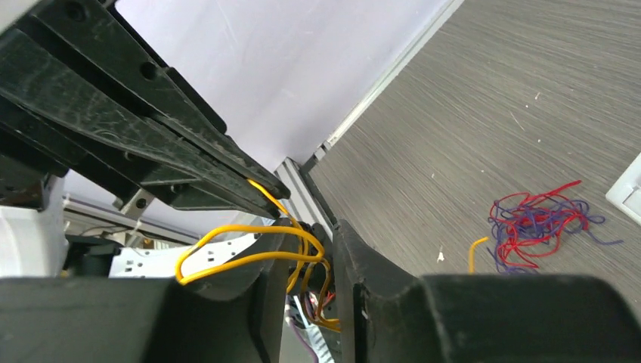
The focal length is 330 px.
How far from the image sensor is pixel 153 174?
16.7 cm

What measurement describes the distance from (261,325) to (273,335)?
0.065ft

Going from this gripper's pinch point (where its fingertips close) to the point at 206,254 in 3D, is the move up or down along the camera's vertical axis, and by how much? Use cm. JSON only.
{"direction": "down", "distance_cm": 7.3}

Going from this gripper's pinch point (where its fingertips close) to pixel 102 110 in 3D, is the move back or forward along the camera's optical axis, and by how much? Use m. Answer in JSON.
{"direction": "back", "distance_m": 0.018}

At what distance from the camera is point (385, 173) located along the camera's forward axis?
547mm

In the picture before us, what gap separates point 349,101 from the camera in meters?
0.728

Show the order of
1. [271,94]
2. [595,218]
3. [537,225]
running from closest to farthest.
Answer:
[595,218] → [537,225] → [271,94]

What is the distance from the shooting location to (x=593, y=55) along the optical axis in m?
0.396

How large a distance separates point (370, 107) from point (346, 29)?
15.5cm

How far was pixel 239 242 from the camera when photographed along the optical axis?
1.464ft

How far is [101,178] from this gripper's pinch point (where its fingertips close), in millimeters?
113

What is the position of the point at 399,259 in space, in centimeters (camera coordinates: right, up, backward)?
(11.9, -10.6, -46.8)

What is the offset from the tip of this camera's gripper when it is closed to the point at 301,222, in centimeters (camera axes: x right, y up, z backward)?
(-2.4, -5.1, -45.9)

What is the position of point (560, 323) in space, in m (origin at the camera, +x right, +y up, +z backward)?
(0.023, -0.013, -0.031)

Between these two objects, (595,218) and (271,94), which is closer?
(595,218)

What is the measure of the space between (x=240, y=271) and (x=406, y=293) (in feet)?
0.178

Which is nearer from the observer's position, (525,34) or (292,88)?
(525,34)

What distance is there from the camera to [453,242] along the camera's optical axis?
0.426 meters

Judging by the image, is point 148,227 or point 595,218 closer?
point 595,218

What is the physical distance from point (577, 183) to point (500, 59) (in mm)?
225

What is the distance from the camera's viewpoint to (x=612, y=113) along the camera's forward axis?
360mm

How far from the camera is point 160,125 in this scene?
13.9 cm

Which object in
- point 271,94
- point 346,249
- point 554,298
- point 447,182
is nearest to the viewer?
point 554,298

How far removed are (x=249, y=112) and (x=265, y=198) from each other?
551 mm

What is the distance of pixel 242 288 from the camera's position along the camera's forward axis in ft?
0.223

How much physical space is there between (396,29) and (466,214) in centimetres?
42.7

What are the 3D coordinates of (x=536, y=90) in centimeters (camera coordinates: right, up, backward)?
(29.0, 12.6, -42.7)
